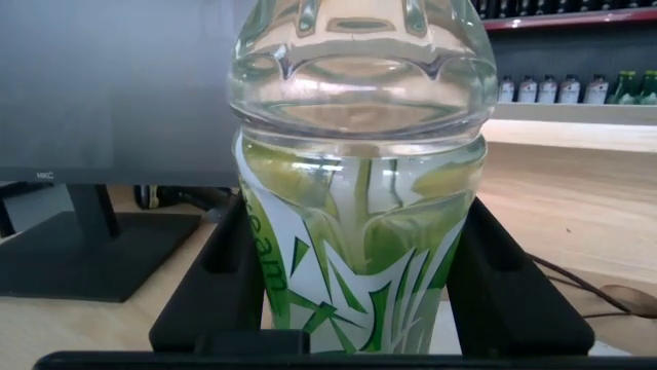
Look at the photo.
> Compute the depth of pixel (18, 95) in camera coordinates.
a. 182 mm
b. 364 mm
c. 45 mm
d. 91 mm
b.
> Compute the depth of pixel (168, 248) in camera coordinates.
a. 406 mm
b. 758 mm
a.
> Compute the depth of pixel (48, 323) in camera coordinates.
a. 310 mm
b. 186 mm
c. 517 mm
a.
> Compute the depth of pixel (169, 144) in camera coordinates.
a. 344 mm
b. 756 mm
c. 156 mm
a.
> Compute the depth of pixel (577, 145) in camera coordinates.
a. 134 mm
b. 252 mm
b.
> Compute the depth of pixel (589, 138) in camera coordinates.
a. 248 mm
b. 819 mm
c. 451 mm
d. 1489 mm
a.
